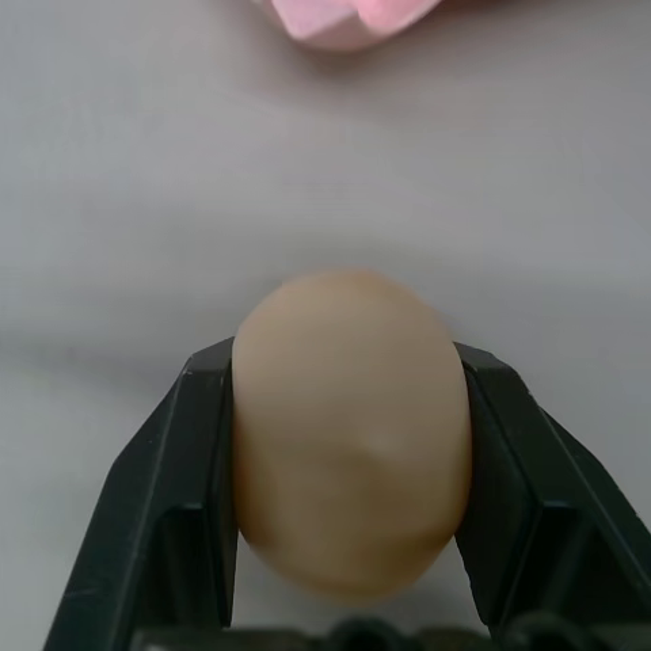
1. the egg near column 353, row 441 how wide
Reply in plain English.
The egg near column 353, row 441 is roughly 3.2 cm across.
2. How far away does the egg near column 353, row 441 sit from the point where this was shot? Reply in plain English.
The distance between the lens and the egg near column 353, row 441 is 6.8 cm.
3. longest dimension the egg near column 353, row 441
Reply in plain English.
Judging from the image, the egg near column 353, row 441 is about 4.7 cm long.
